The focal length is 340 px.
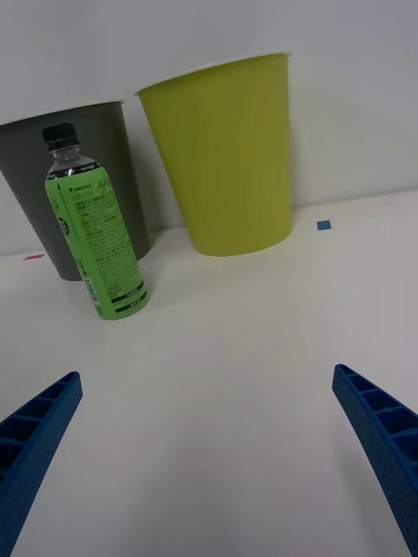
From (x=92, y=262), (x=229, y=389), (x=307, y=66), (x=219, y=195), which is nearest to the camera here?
(x=229, y=389)

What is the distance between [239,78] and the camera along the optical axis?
36.9 cm

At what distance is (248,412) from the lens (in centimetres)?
23.3

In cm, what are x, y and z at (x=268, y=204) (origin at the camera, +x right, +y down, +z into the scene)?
(8.1, -10.1, 45.7)

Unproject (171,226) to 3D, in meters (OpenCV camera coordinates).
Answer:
(-0.071, -0.104, 0.676)

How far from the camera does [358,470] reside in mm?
183

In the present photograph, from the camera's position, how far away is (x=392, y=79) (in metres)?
0.500

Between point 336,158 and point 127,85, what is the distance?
366mm

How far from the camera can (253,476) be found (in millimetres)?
193

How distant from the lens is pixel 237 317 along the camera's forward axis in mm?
342

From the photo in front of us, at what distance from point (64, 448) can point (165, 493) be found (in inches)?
3.49

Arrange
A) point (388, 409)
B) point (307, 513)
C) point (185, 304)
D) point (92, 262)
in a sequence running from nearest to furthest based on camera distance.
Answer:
1. point (388, 409)
2. point (307, 513)
3. point (92, 262)
4. point (185, 304)

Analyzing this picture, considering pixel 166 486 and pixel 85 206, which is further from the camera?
pixel 85 206

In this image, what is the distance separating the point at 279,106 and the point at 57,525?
1.477 ft

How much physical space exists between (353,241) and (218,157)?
203 mm

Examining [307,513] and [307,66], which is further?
[307,66]

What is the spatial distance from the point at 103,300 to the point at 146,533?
9.57 inches

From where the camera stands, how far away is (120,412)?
0.851 feet

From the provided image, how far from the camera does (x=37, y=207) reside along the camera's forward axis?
0.474 metres

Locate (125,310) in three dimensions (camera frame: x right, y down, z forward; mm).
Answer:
(-92, 35, 385)

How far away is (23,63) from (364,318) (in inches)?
25.85

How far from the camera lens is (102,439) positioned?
9.43 inches

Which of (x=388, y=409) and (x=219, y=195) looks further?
(x=219, y=195)
